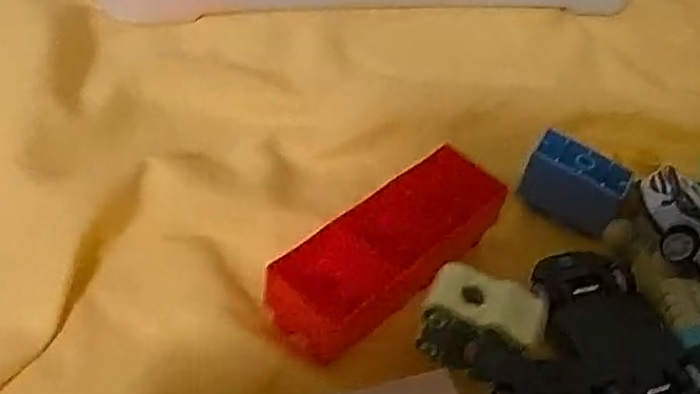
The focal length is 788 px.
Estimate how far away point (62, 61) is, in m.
0.24
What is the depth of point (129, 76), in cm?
24.7
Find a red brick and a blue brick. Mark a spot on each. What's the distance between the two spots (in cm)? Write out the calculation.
Red brick: pixel (385, 251), depth ≈ 19.6 cm
Blue brick: pixel (573, 179), depth ≈ 22.7 cm
Difference across the image ≈ 6.1 cm
Depth difference = 22.7 − 19.6 = 3.1 cm
Distance = √(difference across the image² + depth difference²) = √(6.1² + 3.1²) = 6.8 cm
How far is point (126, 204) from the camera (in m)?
0.20
